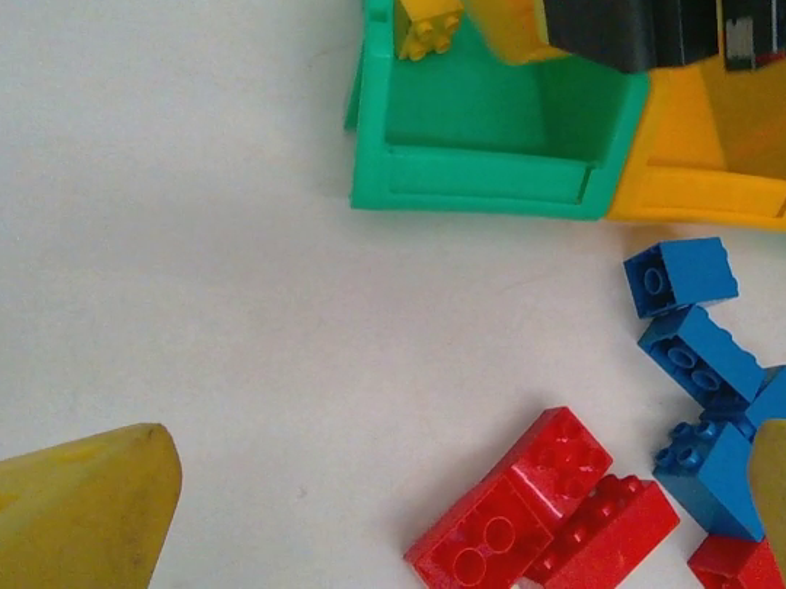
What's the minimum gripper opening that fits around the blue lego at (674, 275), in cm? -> 3
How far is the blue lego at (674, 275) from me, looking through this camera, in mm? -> 272
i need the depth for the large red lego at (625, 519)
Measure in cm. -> 22
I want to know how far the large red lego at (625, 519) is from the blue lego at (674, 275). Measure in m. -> 0.11
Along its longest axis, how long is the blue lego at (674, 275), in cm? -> 5
